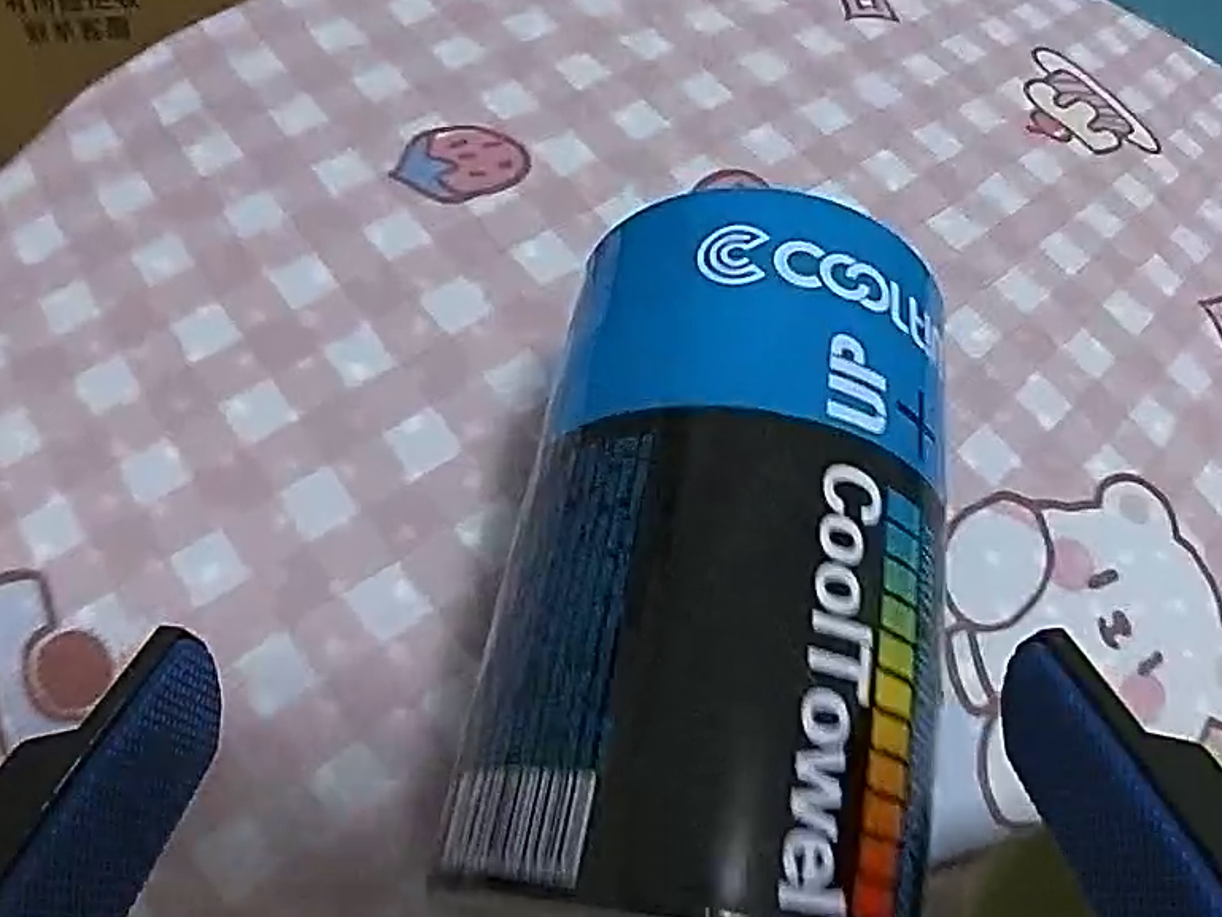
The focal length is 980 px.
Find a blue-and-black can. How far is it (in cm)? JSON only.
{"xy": [717, 588], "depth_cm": 11.1}
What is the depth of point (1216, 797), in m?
0.071
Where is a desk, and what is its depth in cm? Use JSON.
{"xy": [224, 223], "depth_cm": 21.2}
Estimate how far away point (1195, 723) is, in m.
0.173
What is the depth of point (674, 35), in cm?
27.2
